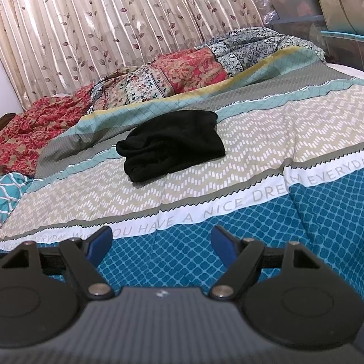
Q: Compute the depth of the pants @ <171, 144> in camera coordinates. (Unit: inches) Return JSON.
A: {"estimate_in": 17.0}
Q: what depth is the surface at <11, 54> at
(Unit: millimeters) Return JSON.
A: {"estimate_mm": 1007}
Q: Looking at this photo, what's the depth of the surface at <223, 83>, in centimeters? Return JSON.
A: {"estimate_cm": 67.3}
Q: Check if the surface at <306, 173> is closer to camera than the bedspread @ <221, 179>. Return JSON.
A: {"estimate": true}
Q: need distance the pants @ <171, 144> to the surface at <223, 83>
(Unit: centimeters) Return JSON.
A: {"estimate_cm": 39.9}
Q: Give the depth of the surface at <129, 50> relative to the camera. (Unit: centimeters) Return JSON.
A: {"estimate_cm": 118.8}
